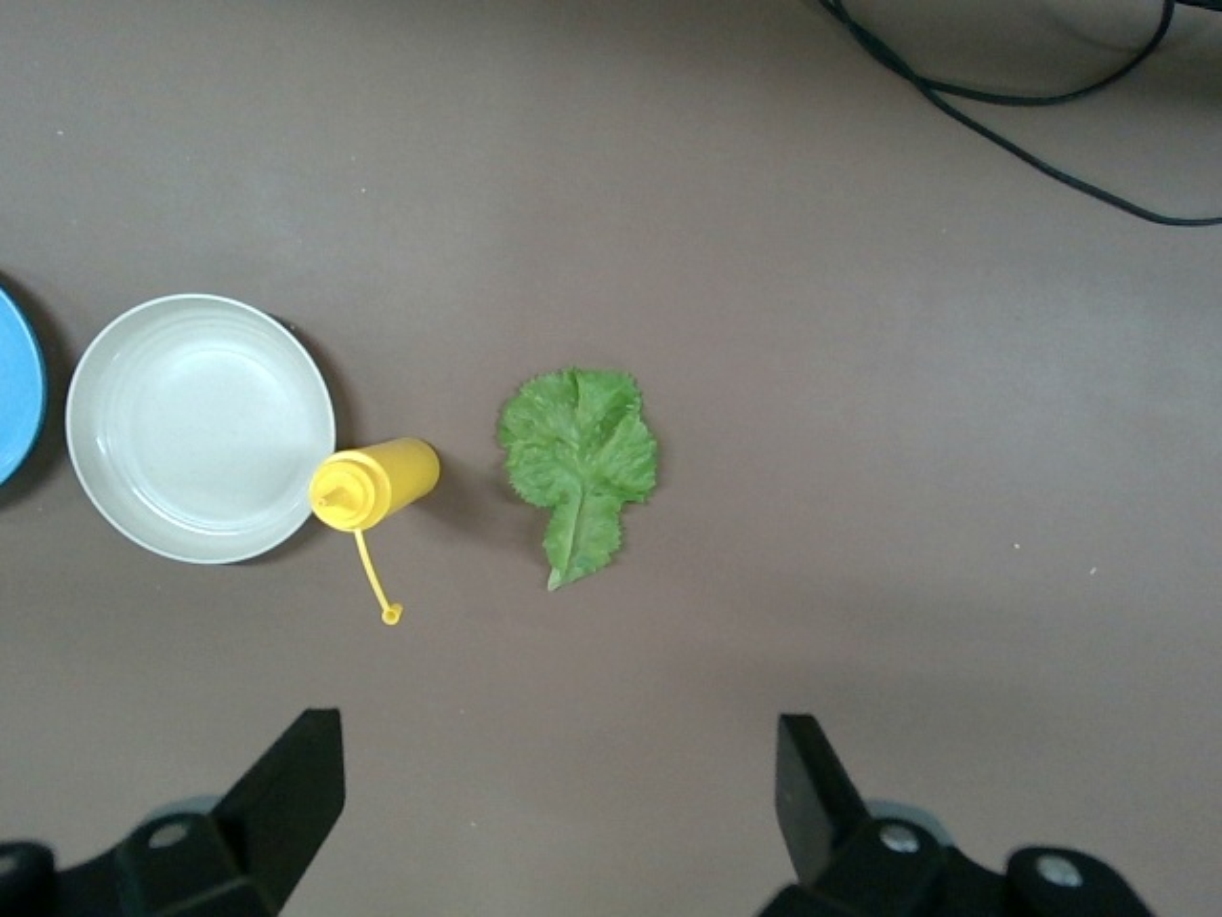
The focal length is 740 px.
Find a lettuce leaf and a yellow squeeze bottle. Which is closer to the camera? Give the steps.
Lettuce leaf: at (579, 444), depth ≈ 55.4 cm
Yellow squeeze bottle: at (363, 486), depth ≈ 42.2 cm
Comparison: 42.2 < 55.4
Answer: yellow squeeze bottle
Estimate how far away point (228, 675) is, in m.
0.587
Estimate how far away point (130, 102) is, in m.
0.540
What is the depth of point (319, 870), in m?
0.605
